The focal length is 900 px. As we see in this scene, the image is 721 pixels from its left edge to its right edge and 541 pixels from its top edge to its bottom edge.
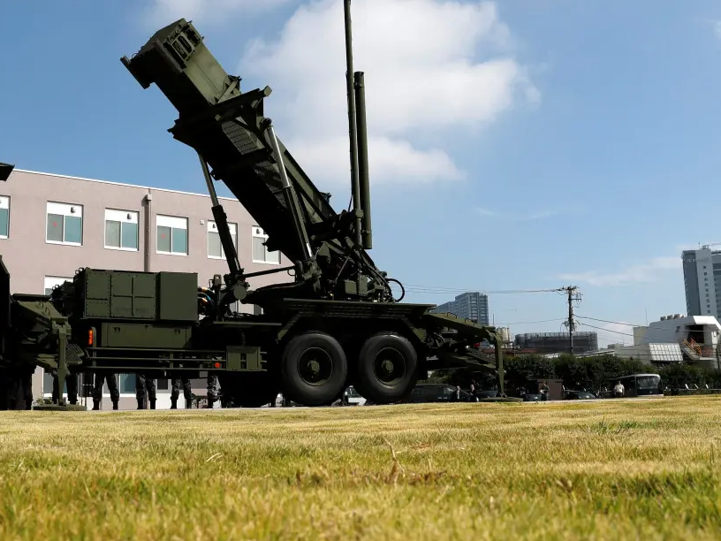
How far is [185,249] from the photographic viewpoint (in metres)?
40.5

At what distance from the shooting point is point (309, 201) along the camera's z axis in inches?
682

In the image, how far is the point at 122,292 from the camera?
15.0 m

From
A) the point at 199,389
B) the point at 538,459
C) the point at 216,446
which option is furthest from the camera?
the point at 199,389

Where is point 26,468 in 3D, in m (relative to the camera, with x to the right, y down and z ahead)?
(-1.30, 0.77, 3.46)

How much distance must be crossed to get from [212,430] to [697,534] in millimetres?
5217

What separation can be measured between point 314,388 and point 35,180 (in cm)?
2473

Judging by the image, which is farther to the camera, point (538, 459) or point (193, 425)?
point (193, 425)

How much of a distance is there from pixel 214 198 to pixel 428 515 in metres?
14.5

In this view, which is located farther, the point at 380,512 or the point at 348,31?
the point at 348,31

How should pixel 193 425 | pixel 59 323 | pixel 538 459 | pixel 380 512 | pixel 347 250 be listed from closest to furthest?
pixel 380 512, pixel 538 459, pixel 193 425, pixel 59 323, pixel 347 250

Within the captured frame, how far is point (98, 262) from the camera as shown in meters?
37.7

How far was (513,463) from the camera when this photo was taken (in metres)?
3.65

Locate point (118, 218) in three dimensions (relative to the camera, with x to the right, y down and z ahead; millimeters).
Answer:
(-10626, -2267, 38852)

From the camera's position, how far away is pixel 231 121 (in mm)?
15651

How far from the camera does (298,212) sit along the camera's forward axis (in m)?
16.6

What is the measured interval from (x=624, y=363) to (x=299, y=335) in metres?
54.5

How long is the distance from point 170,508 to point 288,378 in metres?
13.4

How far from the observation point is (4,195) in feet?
116

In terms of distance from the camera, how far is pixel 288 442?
5.23 metres

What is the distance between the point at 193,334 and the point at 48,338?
248cm

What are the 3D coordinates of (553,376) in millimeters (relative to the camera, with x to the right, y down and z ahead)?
(13656, 7462, 65091)

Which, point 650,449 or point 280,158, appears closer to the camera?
point 650,449
